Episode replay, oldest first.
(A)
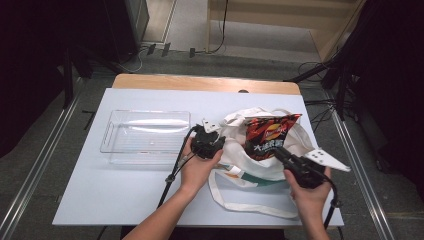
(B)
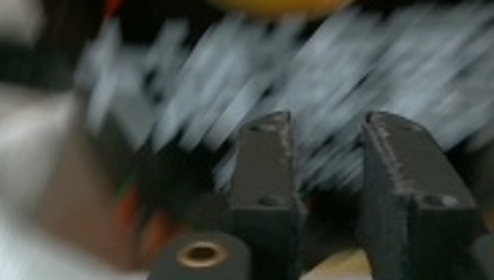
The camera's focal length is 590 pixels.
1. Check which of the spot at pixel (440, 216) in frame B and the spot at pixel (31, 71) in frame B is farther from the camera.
spot at pixel (31, 71) in frame B
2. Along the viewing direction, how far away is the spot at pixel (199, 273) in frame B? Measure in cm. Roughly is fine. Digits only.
7
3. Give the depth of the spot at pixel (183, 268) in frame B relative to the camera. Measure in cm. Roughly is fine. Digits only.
7
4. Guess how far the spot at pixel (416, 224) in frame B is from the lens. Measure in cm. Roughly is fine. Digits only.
8
